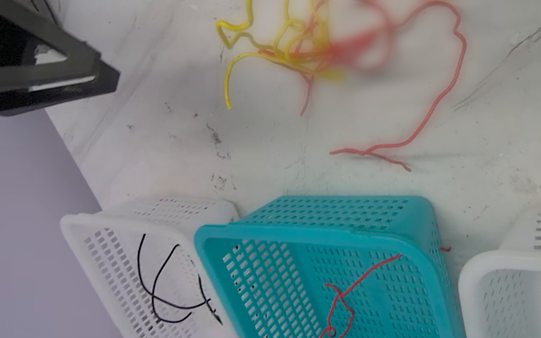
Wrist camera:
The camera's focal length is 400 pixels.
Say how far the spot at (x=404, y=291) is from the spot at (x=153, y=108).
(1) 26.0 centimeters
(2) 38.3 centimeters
2
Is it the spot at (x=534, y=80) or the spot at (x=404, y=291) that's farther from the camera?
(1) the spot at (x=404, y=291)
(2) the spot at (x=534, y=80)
1
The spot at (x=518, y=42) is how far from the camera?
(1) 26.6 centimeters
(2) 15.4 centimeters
1
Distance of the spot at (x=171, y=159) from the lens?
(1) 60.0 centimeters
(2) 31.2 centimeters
1
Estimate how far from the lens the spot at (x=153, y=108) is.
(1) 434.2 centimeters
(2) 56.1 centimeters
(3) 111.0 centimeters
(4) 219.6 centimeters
2
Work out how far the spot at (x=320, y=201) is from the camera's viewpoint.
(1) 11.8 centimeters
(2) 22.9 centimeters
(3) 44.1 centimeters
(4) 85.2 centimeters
3
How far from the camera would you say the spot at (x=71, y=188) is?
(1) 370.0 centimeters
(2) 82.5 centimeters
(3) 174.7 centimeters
2
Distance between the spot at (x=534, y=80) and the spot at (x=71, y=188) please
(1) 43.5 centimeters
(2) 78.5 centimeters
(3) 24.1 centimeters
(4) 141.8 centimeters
2
